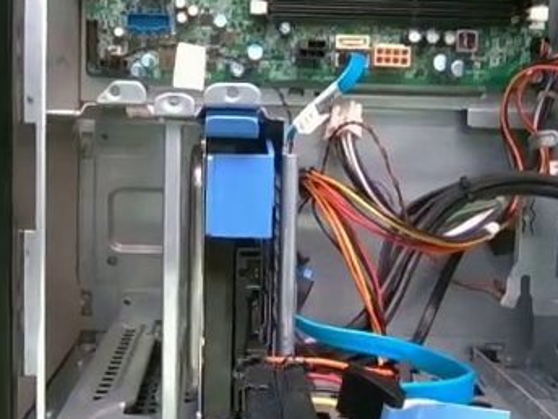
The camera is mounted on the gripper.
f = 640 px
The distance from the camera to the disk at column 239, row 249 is 206 millimetres.
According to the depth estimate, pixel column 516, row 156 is 334 millimetres from the camera.
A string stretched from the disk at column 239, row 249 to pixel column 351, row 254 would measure 95 millimetres.
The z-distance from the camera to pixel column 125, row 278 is 354 millimetres.
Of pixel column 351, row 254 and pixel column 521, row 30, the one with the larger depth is pixel column 521, row 30.
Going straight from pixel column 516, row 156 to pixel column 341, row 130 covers 89 millimetres.
